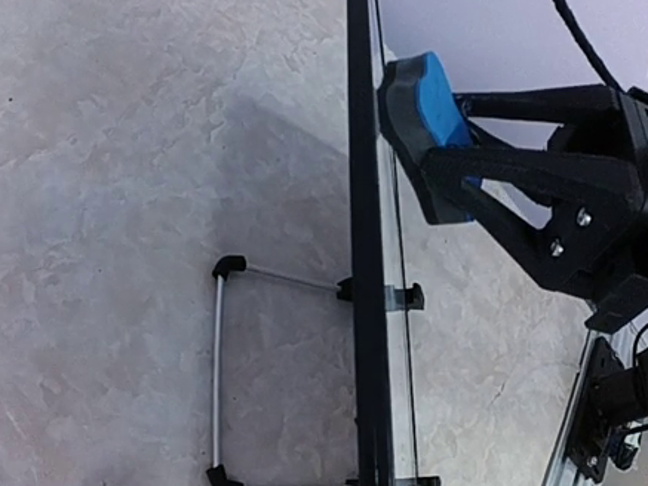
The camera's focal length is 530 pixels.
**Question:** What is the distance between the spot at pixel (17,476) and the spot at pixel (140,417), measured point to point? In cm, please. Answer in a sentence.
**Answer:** The spot at pixel (17,476) and the spot at pixel (140,417) are 8 cm apart.

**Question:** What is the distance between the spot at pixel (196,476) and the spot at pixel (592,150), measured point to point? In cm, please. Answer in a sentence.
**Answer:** The spot at pixel (196,476) and the spot at pixel (592,150) are 27 cm apart.

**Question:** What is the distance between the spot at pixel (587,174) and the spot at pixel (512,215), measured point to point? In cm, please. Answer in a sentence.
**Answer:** The spot at pixel (587,174) and the spot at pixel (512,215) are 4 cm apart.

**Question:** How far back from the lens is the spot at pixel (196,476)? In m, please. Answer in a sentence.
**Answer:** The spot at pixel (196,476) has a depth from the camera of 0.28 m.

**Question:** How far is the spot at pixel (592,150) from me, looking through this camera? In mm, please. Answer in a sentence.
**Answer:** The z-distance from the camera to the spot at pixel (592,150) is 203 mm.

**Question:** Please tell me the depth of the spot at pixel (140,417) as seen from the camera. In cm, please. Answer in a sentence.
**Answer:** The camera is separated from the spot at pixel (140,417) by 28 cm.

